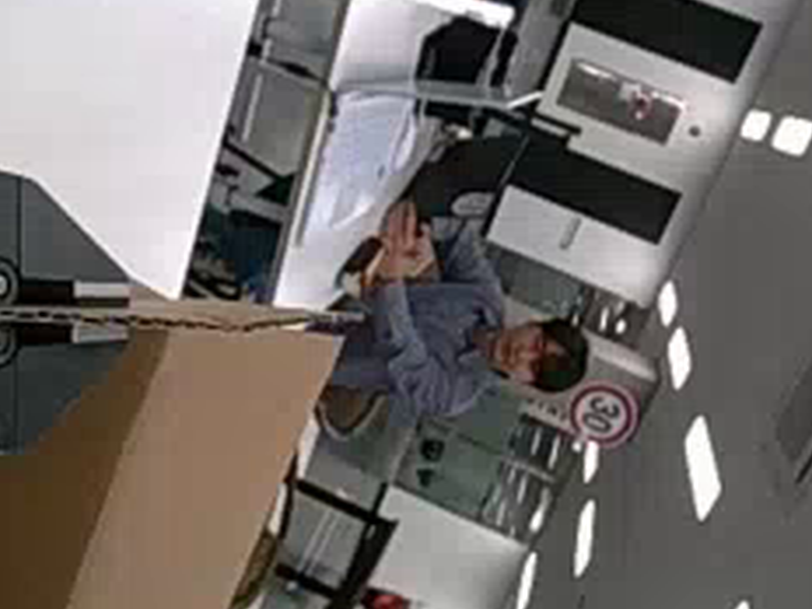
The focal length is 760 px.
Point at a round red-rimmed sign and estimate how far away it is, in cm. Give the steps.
Position in the image: (603, 407)
Opposite edges: (572, 414), (635, 414)
Apparent size = 635 - 572 = 63 px
Actual size ~ 40.8 cm
Distance from the camera = focal length * actual size / apparent size = 760 * 40.8 / 63 = 492.2 cm
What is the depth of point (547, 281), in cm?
1094.4
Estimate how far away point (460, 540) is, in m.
11.860
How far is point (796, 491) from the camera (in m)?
3.874
